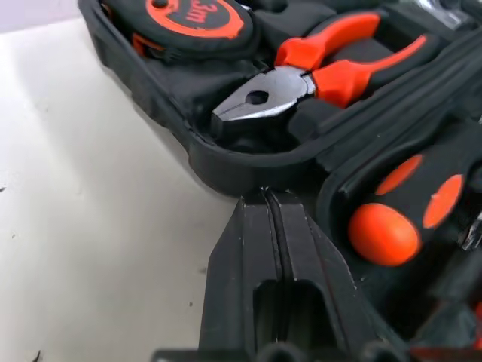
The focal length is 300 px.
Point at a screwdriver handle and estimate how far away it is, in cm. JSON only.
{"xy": [399, 215], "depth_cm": 9.1}
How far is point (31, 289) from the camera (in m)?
0.085
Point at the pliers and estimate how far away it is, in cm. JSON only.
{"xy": [316, 75], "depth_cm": 12.3}
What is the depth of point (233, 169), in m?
0.093
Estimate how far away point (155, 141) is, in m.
0.124
